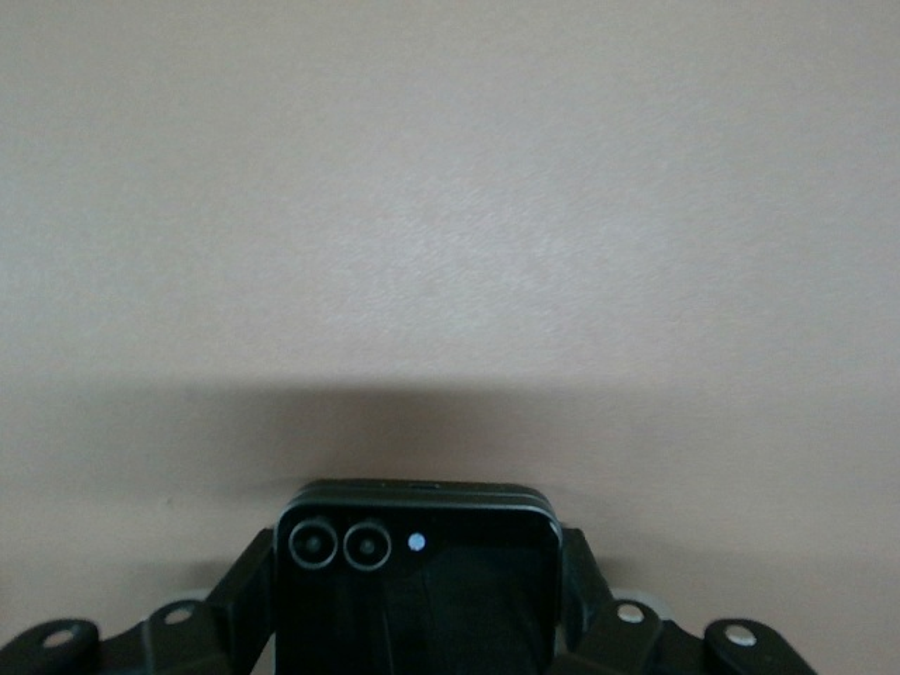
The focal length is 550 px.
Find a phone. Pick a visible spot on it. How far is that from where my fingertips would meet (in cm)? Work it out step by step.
Where the fingertips would meet: at (420, 549), depth ~ 16.4 cm
Phone: at (404, 577), depth ~ 13.2 cm
Ahead = object depth - fingertip depth = 13.2 - 16.4 = -3.2 cm
Right of the fingertips ~ -0.2 cm
Down from the fingertips ~ -0.6 cm
Straight-line distance = sqrt(ahead**2 + right**2 + down**2) = sqrt((-3.2)**2 + (-0.2)**2 + (-0.6)**2) = 3.3 cm
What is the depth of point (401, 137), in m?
0.150
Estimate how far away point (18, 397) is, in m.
0.148
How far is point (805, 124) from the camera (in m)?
0.154
